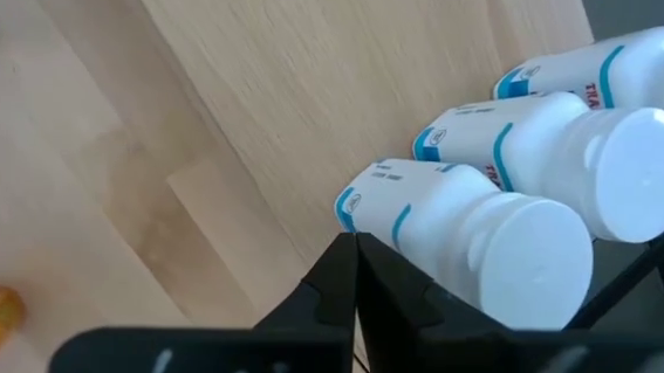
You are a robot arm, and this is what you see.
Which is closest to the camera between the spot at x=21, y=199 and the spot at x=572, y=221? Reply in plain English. Depth-wise, of the spot at x=21, y=199 and the spot at x=572, y=221, the nearer is the spot at x=572, y=221.
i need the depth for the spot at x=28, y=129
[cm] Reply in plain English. The spot at x=28, y=129 is at a depth of 23.9 centimetres.
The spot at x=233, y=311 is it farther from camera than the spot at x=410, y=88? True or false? true
